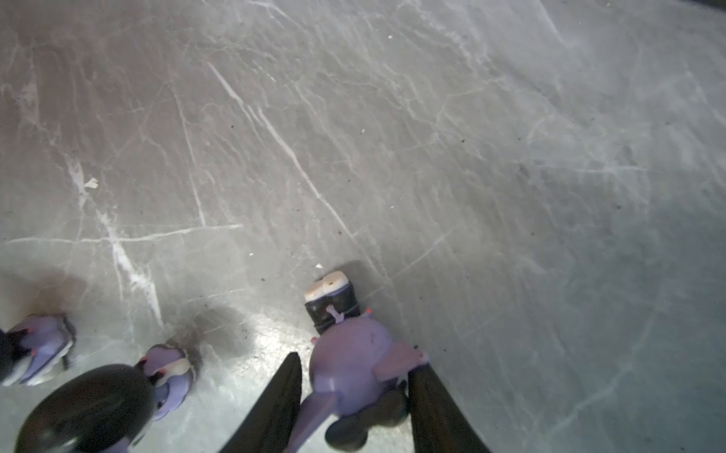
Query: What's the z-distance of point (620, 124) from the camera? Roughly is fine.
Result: 13 centimetres
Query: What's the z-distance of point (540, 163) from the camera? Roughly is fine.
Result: 13 centimetres
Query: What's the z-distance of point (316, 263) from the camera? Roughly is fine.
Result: 13 centimetres
